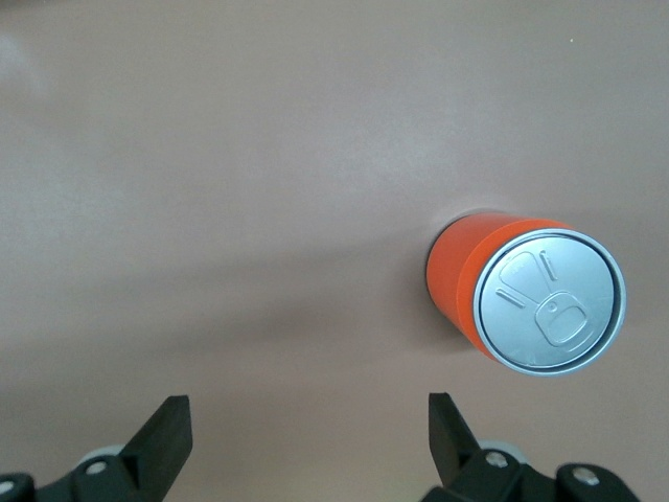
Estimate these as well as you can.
the surface at column 577, row 198 z-depth (centimetres)	61.5
est. distance the surface at column 95, row 294 to the orange can located at column 529, row 298 (centimetres)	63.3
the surface at column 390, row 228 z distance from camera (centimetres)	62.6
Euclidean the surface at column 390, row 228–the surface at column 163, row 465 (centimetres)	52.9
camera range to the orange can located at column 529, row 298 (centimetres)	43.4
distance between the surface at column 577, row 198 and the surface at column 412, row 94 (centimetres)	29.8
estimated depth of the surface at column 115, row 146 (centimetres)	61.3
